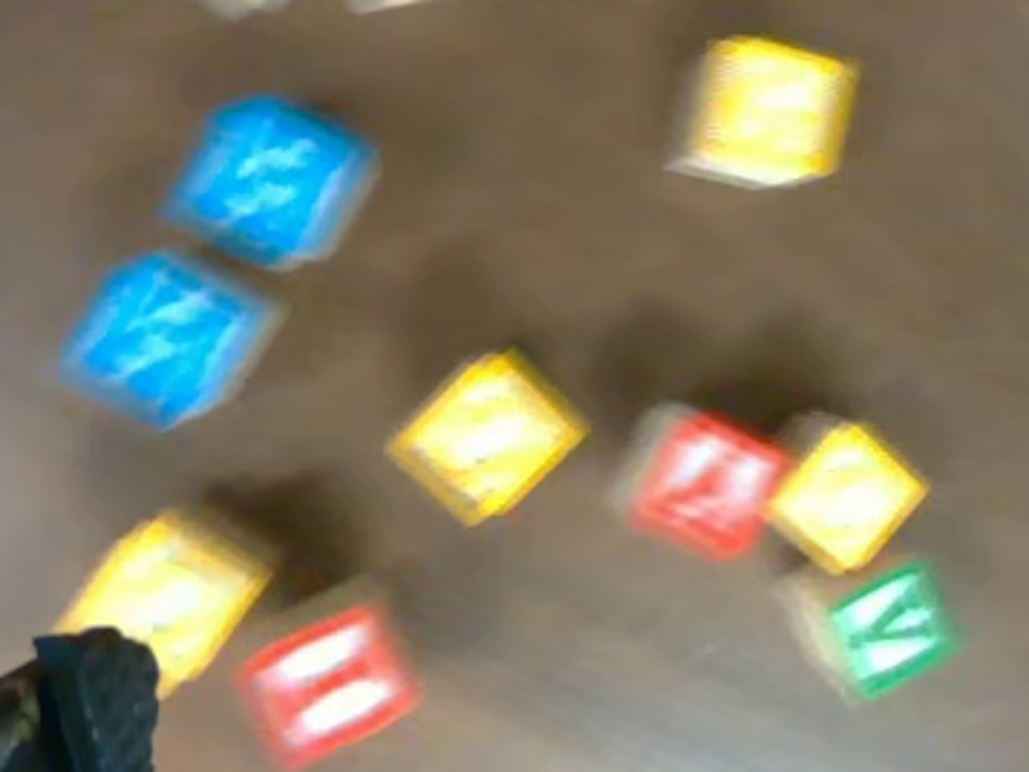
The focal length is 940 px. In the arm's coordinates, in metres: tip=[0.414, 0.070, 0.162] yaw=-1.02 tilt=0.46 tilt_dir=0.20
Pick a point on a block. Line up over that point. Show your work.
Block: pixel (494, 430)
Where the gripper would land: (514, 462)
Offset right in the picture ≈ -0.006 m
Offset up in the picture ≈ 0.008 m
Picture right, in the arm's axes = (cos(yaw), sin(yaw)) = (cos(-1.02), sin(-1.02)) = (0.523, -0.852)
Picture up, in the arm's axes = (-sin(yaw), cos(yaw)) = (0.852, 0.523)
Move = offset right · picture right + offset up · picture up = -0.006 · (0.523, -0.852) + 0.008 · (0.852, 0.523) = (0.004, 0.009) m
New position = tip + move = (0.414, 0.070) + (0.004, 0.009) = (0.418, 0.079) m
Length of the move = √(0.004² + 0.009²) = 0.010 m
Lined up before moving (within 0.02 m)? 0.010 < 0.02, so yes
